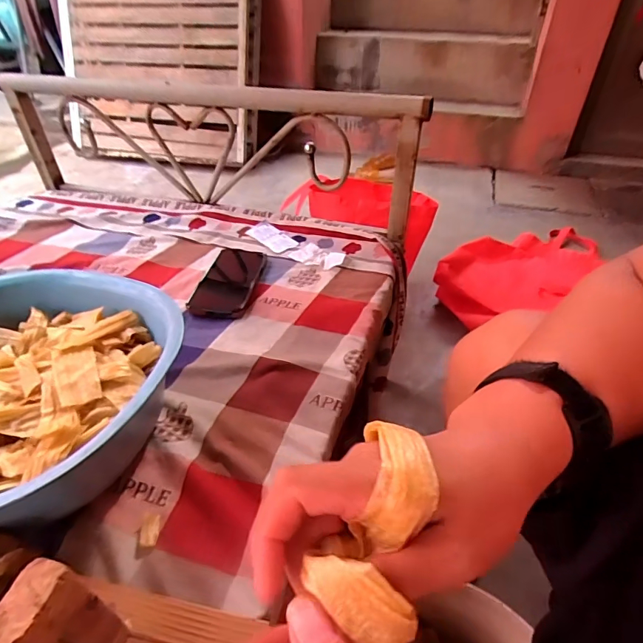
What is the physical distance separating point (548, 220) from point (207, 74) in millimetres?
1430

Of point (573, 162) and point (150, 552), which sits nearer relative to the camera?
point (150, 552)

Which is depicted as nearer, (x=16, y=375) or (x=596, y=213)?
(x=16, y=375)

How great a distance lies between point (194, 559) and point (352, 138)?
181.7 centimetres

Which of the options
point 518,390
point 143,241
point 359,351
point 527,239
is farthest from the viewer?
point 527,239

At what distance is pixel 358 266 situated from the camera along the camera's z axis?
2.212ft

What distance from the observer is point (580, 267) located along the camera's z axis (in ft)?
4.478

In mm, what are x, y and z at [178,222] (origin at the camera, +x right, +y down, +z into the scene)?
(-258, -180, 773)

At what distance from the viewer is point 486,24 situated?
2.003 meters

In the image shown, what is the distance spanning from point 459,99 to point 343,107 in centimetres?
163.9

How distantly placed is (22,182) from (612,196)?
7.989 ft

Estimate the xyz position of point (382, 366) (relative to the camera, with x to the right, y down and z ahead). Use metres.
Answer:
(0.099, 0.073, 0.697)

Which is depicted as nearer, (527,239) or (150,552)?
(150,552)

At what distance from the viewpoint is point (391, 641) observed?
155 mm

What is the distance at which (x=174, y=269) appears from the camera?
675 millimetres

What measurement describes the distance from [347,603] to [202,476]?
254 mm

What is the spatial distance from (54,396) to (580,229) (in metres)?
1.805

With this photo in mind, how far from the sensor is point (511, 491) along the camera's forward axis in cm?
20.2

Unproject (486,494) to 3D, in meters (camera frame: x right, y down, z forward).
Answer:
(0.075, 0.078, 0.194)

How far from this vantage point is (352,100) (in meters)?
0.617

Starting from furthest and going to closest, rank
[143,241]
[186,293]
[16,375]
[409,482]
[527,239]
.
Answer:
[527,239]
[143,241]
[186,293]
[16,375]
[409,482]

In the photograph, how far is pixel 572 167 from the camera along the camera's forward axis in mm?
1972

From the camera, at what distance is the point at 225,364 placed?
494 mm
